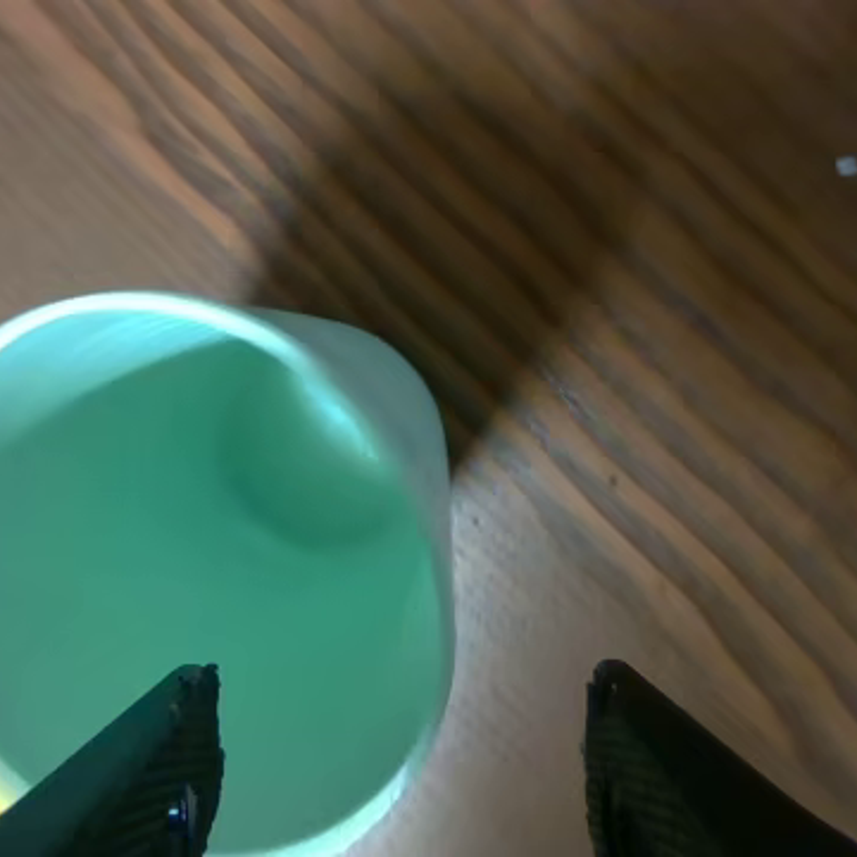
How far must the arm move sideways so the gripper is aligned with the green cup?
Left: 4.3 cm.
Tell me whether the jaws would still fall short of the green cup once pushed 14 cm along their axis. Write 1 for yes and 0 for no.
0
